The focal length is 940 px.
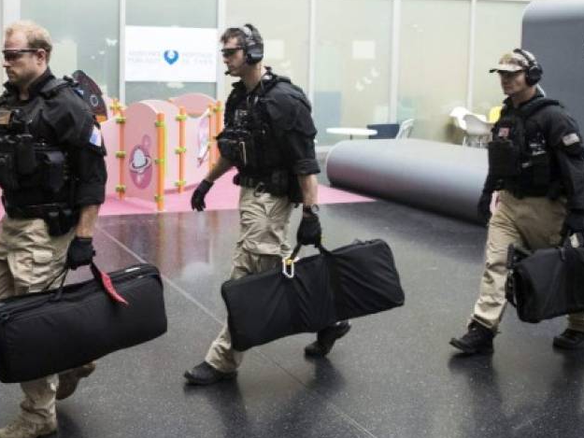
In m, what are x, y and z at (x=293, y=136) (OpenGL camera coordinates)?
(0.01, 0.43, -4.94)

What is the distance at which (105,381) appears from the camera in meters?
5.12

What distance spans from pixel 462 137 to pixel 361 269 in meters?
15.1

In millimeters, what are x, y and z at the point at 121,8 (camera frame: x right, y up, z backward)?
(-3042, 3743, -16606)

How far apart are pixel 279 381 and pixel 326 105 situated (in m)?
13.7

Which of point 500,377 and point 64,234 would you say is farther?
point 500,377

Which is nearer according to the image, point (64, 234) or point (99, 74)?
point (64, 234)

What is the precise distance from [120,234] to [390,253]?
15.7 feet

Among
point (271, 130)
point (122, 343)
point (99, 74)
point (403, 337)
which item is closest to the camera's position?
point (122, 343)

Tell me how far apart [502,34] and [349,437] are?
663 inches

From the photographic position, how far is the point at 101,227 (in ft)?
32.5

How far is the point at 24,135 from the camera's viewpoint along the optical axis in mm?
4051

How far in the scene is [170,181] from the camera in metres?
12.3

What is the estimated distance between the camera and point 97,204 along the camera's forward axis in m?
4.26

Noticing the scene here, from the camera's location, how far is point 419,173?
1157 cm

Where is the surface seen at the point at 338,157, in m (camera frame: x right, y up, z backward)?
(0.67, 0.89, -13.58)

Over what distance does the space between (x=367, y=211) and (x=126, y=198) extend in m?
3.07

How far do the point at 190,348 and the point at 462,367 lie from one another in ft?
5.34

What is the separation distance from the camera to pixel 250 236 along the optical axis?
5036 mm

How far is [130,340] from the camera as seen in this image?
422cm

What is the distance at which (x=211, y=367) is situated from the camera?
510cm

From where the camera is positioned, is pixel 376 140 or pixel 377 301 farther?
pixel 376 140

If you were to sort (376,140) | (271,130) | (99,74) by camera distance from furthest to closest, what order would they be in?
(99,74) > (376,140) > (271,130)
